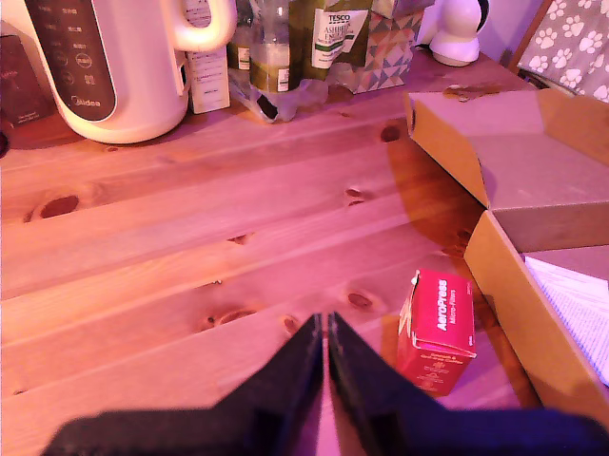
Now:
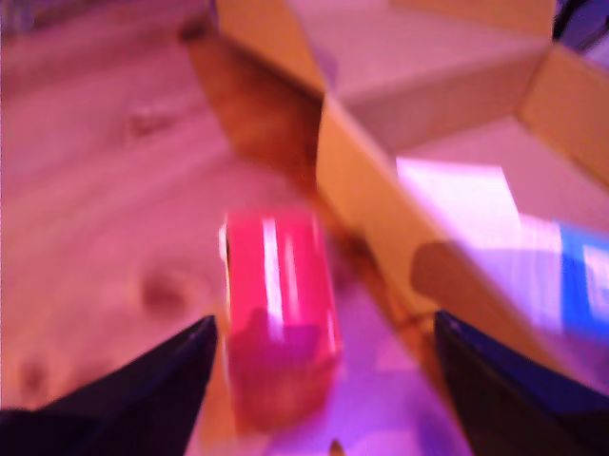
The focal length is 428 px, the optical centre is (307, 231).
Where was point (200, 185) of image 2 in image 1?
[386, 243]
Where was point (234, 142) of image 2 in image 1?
[411, 218]
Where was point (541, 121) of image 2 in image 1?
out of view
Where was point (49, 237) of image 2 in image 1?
[300, 254]
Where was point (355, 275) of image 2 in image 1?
[480, 326]
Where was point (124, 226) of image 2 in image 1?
[340, 258]
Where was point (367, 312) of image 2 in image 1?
[484, 350]
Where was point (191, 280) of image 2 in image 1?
[376, 300]
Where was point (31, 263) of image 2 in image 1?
[291, 267]
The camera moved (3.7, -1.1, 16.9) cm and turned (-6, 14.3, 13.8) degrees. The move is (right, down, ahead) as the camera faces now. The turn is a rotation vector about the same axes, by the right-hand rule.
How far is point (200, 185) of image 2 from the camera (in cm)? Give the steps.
In image 1: (386, 243)
Lens distortion: small
With the camera's turn undone = (386, 243) rotated by (6, -14.3, -13.8) degrees = (274, 192)
Parallax in x = 274 - 200 = 74 px
Pixels from centre = 274 - 307 = -33 px
Depth = (focal length × move right - pixels from centre × move ahead) / parallax = (428 × 3.7 - (-33) × 16.9) / 74 = (1583.6 - (-557.7)) / 74 = 2141.3 / 74 = 28.9 cm
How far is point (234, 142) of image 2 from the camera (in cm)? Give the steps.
In image 1: (411, 218)
Lens distortion: small
With the camera's turn undone = (411, 218) rotated by (6, -14.3, -13.8) degrees = (292, 163)
Parallax in x = 292 - 234 = 58 px
Pixels from centre = 292 - 307 = -15 px
Depth = (focal length × move right - pixels from centre × move ahead) / parallax = (428 × 3.7 - (-15) × 16.9) / 58 = (1583.6 - (-253.5)) / 58 = 1837.1 / 58 = 31.7 cm
